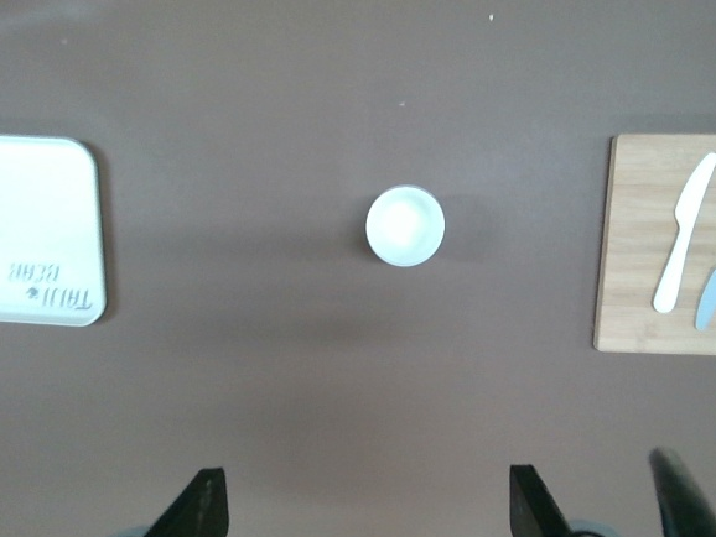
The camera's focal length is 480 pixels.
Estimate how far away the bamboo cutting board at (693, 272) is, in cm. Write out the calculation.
Actual span ≈ 24.0 cm
Edge pixels: (693, 135), (693, 353)
Apparent span = 353 − 135 = 218 px
Distance from the camera = focal length × actual span ÷ apparent span = 480 × 24.0 ÷ 218 = 52.8 cm
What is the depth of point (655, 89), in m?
0.501
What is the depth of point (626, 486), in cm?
59.1
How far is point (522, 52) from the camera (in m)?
0.502
